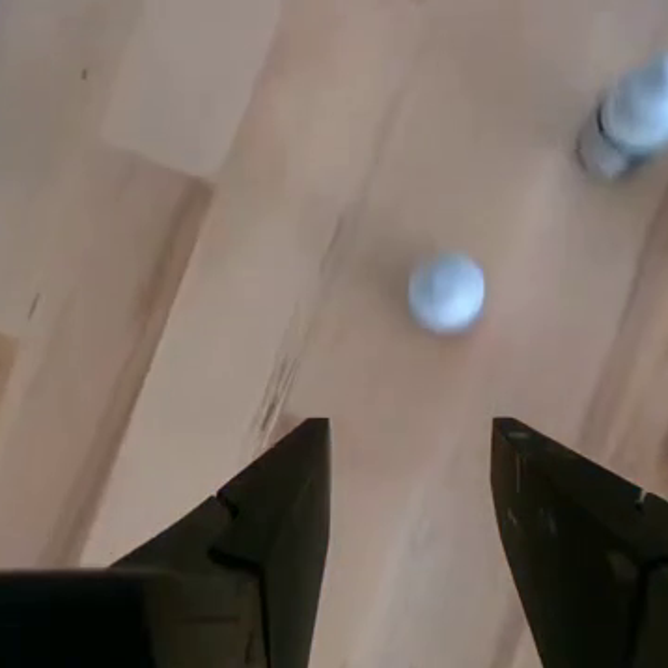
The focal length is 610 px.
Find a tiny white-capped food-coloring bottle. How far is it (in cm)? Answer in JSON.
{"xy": [446, 295], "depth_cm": 13.1}
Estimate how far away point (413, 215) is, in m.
0.176
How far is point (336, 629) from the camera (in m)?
0.178
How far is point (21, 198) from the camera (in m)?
0.195
